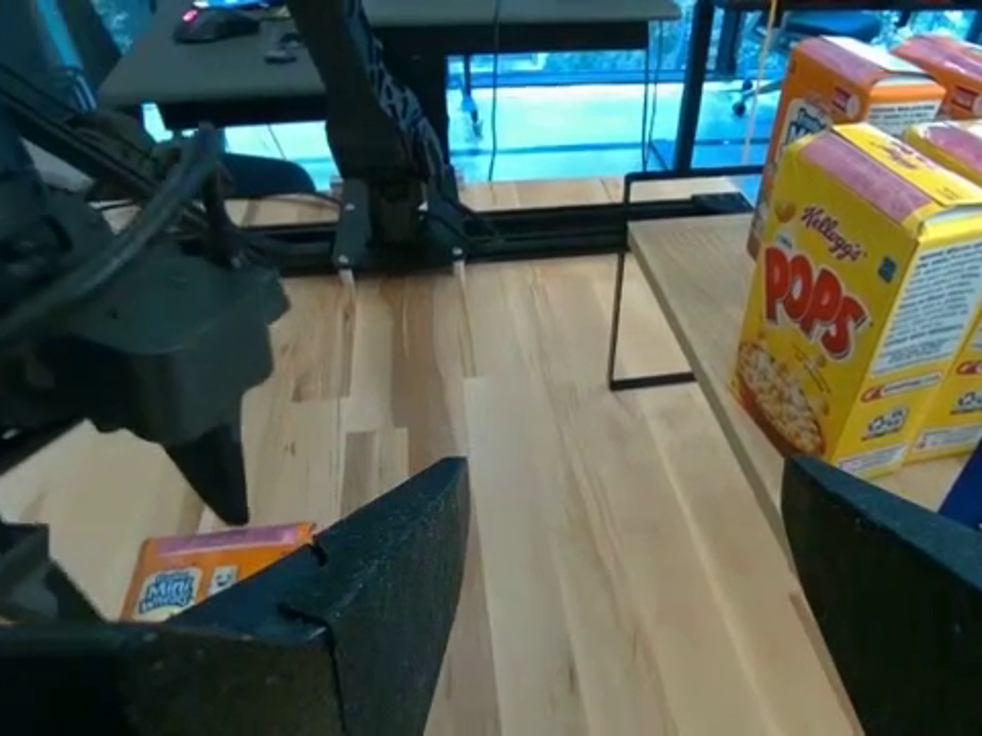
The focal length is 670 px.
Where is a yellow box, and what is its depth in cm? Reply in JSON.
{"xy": [882, 242], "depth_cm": 20.7}
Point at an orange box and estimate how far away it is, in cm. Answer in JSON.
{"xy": [193, 565], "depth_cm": 26.2}
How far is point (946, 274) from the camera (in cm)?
20.8
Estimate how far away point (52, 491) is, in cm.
43.7
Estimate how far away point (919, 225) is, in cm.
19.6
